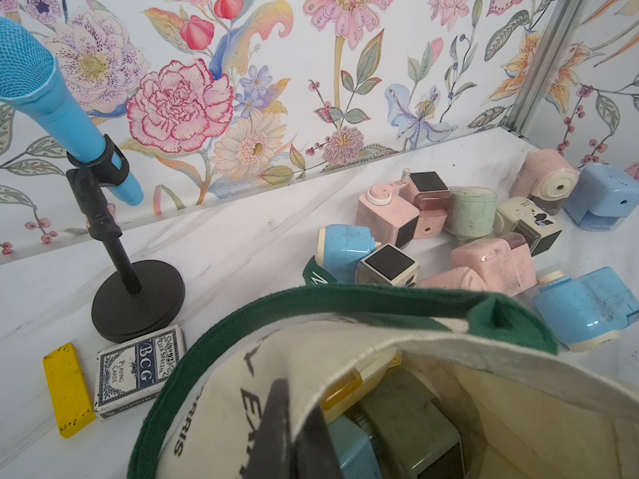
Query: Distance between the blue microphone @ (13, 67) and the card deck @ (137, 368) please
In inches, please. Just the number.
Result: 10.8
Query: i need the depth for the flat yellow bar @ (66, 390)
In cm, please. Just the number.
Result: 33.1
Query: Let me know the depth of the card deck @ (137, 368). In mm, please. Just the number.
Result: 340
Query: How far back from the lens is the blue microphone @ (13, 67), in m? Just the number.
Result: 0.212
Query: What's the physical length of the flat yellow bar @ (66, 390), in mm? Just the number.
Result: 90
